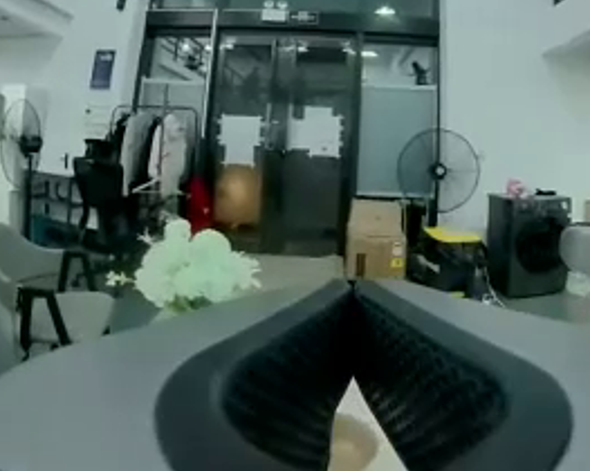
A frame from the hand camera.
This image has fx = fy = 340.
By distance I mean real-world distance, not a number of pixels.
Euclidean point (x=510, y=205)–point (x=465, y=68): 1678 millimetres
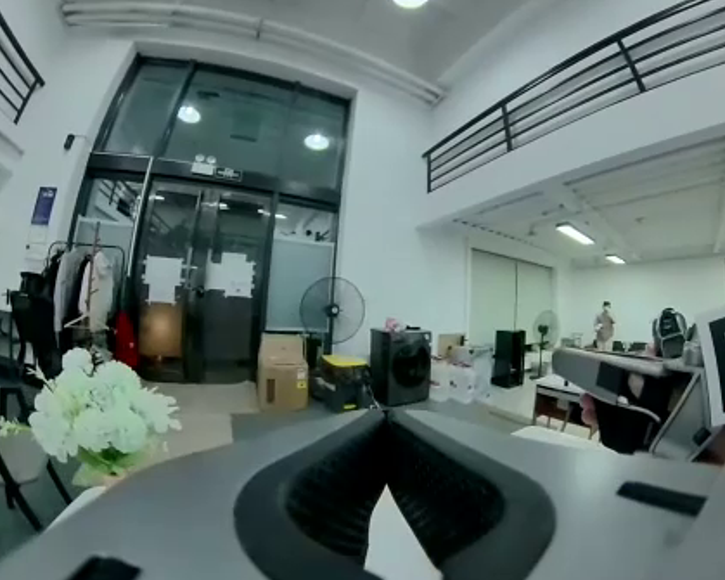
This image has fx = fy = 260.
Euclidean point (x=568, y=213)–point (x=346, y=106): 4259 millimetres
